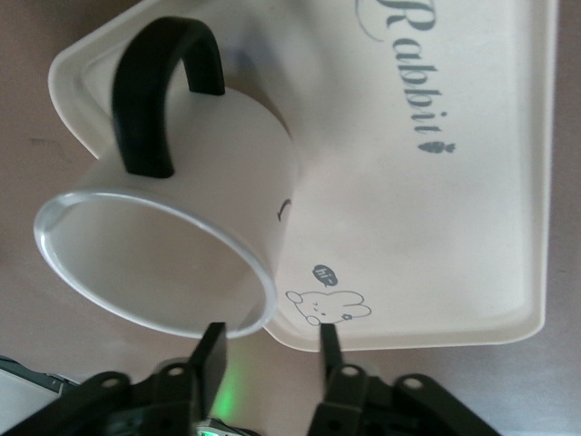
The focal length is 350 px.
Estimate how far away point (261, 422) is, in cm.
61.7
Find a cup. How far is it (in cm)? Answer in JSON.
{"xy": [168, 233], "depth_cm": 18.2}
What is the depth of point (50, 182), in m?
0.239
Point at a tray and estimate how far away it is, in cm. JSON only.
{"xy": [414, 109], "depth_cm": 16.0}
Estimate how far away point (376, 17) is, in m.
0.136
